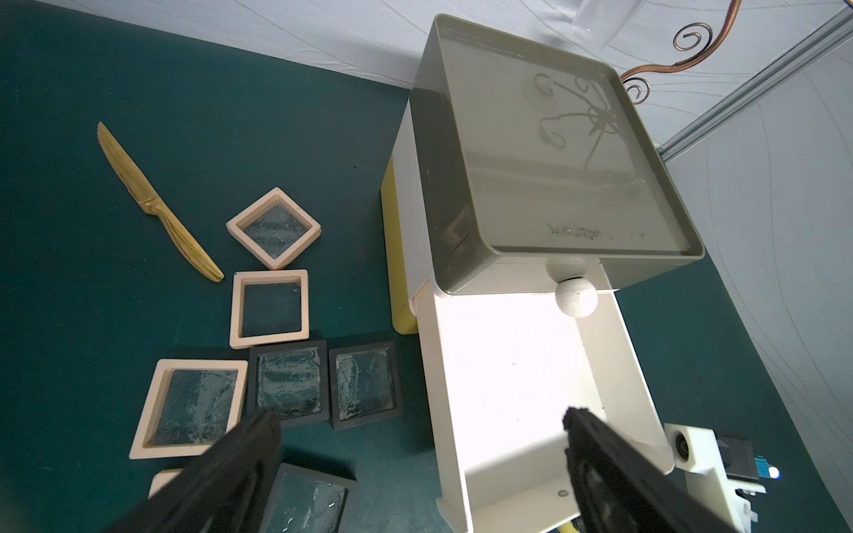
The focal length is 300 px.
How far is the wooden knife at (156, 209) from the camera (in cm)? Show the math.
Real size ≈ 20.7 cm
Edge pixels: (97, 135), (214, 281)
Apparent size = √((214 - 97)² + (281 - 135)²) = 187 px
Depth = focal length · real size / apparent size = 300 · 20.7 / 187 = 33.2 cm
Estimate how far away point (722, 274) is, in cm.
63.2
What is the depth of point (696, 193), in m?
0.68
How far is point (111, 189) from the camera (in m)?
0.31
